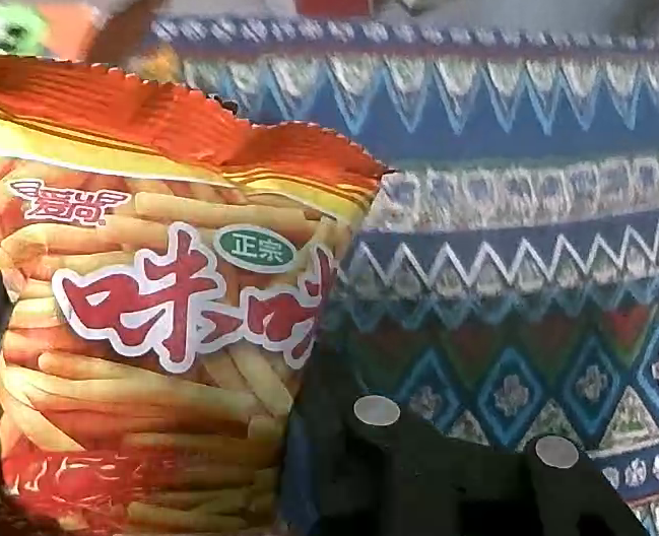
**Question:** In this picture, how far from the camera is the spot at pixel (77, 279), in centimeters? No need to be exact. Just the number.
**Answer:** 8

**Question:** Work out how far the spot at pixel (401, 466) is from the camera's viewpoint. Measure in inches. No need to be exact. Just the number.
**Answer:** 3

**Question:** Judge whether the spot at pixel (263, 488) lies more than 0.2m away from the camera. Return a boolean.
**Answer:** false

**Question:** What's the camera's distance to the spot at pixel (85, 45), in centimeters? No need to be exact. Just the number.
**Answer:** 14

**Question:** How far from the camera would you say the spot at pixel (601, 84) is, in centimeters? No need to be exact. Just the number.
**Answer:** 29

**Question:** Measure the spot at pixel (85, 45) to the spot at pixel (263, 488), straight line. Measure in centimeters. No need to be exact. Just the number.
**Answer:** 12

